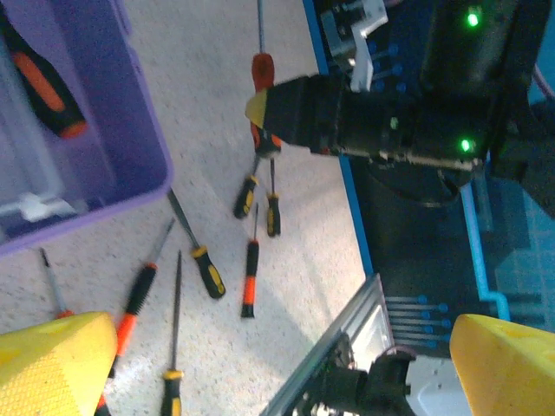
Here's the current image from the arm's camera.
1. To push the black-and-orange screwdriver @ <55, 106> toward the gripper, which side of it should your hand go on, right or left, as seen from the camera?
left
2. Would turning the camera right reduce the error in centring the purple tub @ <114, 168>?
no
